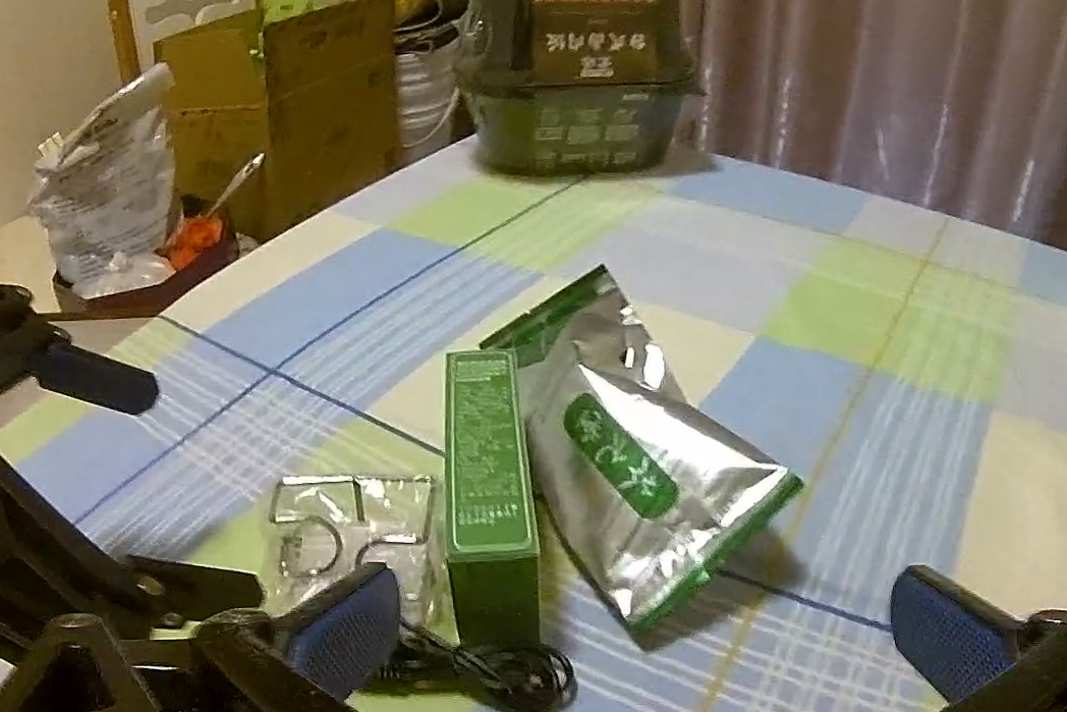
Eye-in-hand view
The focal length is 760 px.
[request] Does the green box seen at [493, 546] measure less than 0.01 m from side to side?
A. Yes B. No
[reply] B
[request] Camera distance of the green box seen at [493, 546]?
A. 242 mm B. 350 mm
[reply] A
